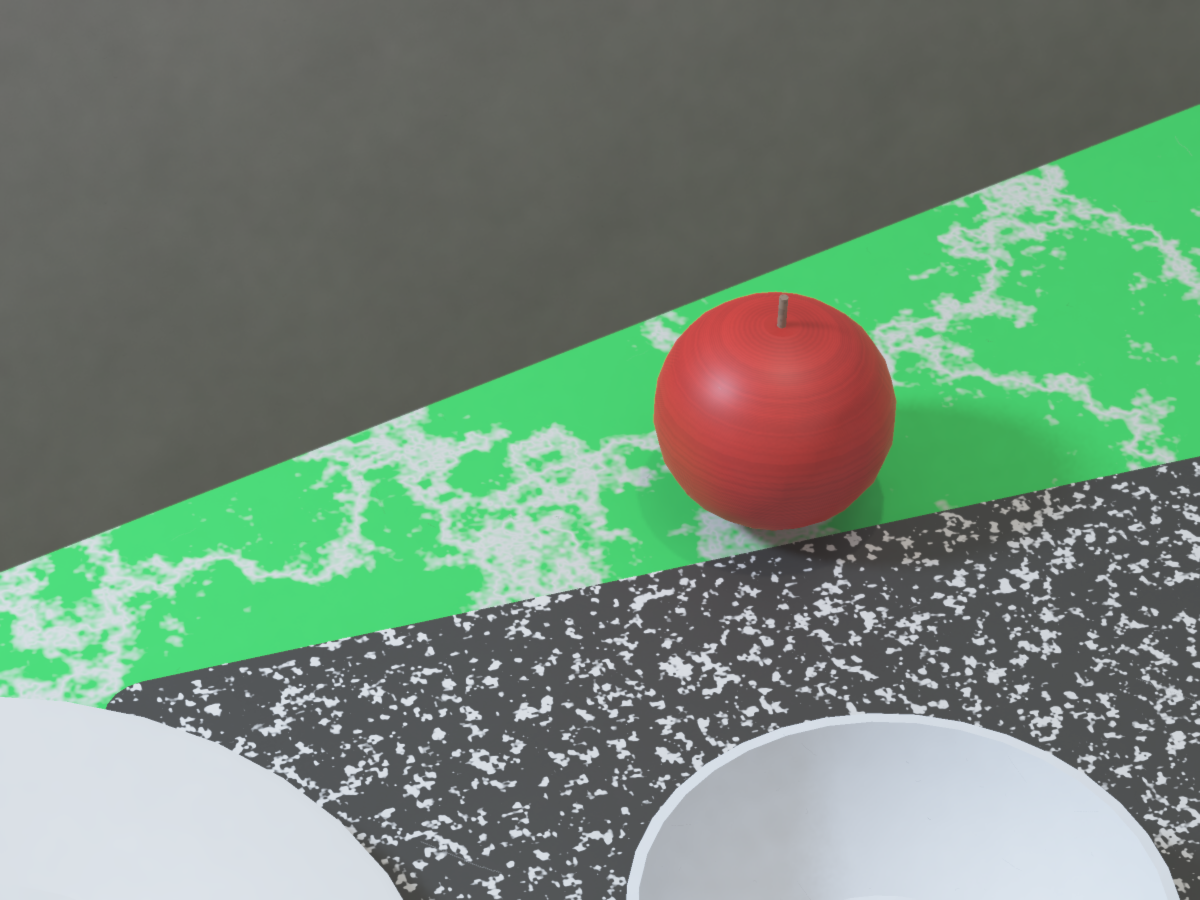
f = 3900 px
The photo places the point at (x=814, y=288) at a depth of 47.3 inches.
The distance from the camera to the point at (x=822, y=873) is 39.6 inches.
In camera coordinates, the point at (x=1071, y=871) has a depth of 39.0 inches.
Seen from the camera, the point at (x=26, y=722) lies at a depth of 40.4 inches.
